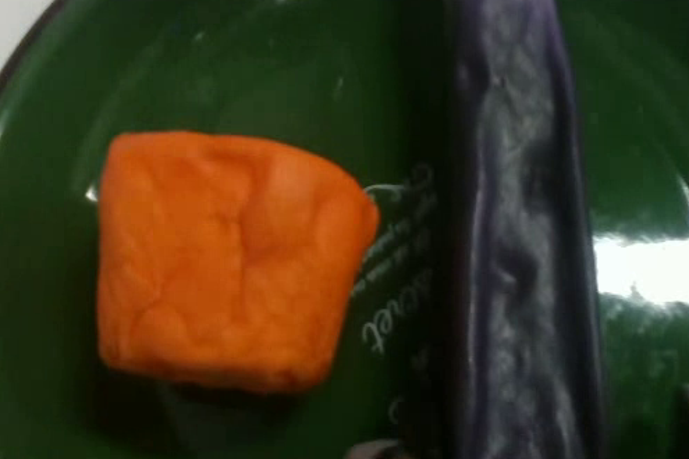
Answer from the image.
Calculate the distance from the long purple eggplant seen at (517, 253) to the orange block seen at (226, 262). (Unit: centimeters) 6.0 cm
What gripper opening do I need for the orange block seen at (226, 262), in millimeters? 53 mm
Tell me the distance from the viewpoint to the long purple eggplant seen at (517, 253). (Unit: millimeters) 177 mm
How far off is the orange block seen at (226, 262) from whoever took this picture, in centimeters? 17.3 cm
